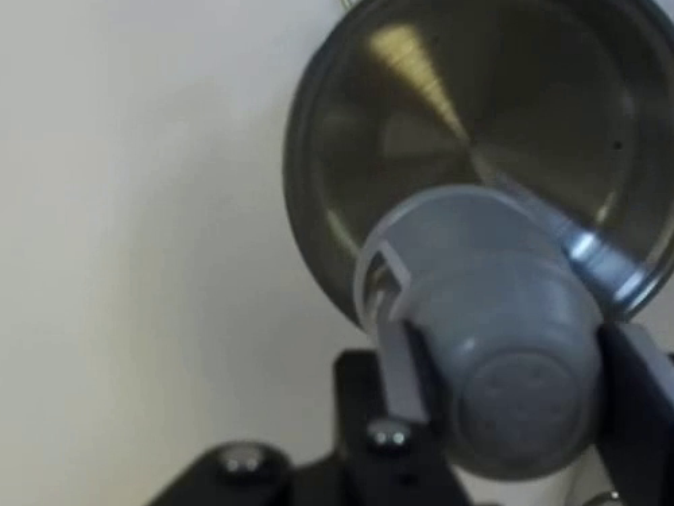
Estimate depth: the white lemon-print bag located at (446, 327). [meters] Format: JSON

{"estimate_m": null}

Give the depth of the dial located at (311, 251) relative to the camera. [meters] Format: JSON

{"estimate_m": null}

How far is the point at (97, 91) away from the point at (538, 64), in meters? Format: JSON

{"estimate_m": 0.114}

how far away is the pan located at (539, 66) from the camera in this shot
[meters] Format: JSON

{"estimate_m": 0.244}

How far from the bottle located at (472, 269) is the point at (210, 29), in meters? Format: JSON

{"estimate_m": 0.121}

